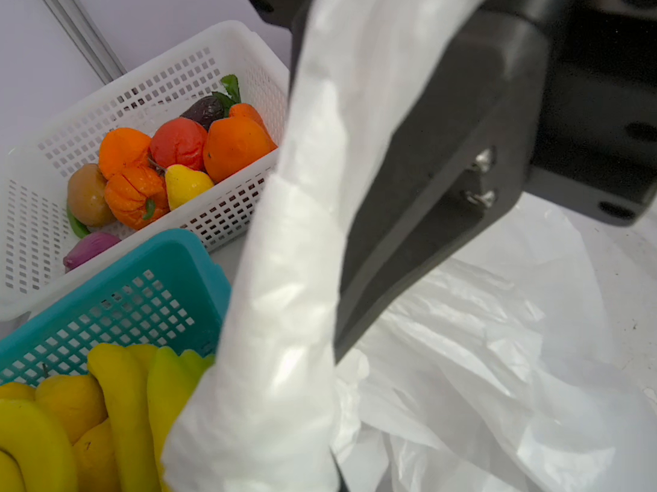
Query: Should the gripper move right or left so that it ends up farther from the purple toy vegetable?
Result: right
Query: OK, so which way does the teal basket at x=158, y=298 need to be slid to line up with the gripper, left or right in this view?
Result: right
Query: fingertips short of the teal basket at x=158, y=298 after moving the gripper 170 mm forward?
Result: Yes
